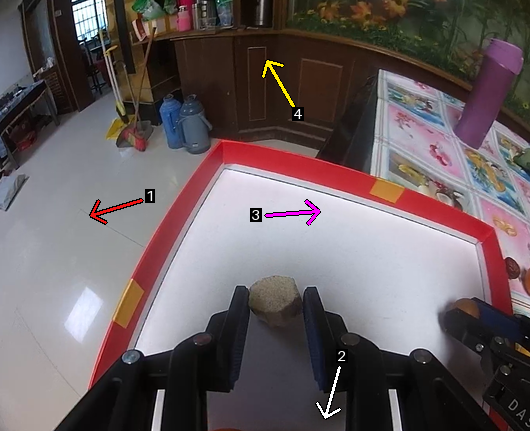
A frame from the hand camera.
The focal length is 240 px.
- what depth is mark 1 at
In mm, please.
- 1206 millimeters
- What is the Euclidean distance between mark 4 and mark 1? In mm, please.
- 1357 millimeters
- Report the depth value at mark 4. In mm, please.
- 1158 millimeters
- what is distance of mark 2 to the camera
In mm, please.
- 92 millimeters
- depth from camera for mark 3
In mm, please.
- 178 millimeters
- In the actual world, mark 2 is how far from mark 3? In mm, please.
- 139 millimeters
